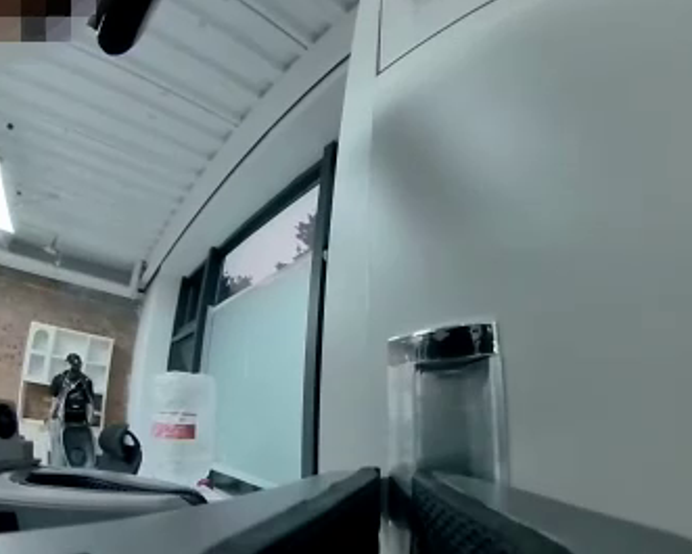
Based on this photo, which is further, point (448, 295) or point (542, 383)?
point (448, 295)

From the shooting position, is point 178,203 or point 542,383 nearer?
point 542,383

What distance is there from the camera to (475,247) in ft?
0.36

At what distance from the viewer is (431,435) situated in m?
0.10

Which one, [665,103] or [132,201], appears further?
[132,201]

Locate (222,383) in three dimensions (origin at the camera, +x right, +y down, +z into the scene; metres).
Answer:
(-0.885, 0.727, 2.133)

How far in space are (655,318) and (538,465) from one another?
0.188 ft

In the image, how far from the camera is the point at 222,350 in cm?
226.2

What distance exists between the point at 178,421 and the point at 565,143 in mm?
1385

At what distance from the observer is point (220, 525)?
61 millimetres

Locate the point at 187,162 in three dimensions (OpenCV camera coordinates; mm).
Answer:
(-1201, -869, 2299)

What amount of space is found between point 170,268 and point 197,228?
995 mm

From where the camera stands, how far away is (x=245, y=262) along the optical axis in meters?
2.42

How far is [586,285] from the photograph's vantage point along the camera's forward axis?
0.08m

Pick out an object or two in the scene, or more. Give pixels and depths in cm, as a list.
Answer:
- locker door [678,299]: 6.0 cm
- small chrome handle [437,394]: 10.0 cm

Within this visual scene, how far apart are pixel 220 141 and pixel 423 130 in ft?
7.73

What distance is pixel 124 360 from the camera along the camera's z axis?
3553 mm

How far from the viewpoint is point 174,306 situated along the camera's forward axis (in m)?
3.36
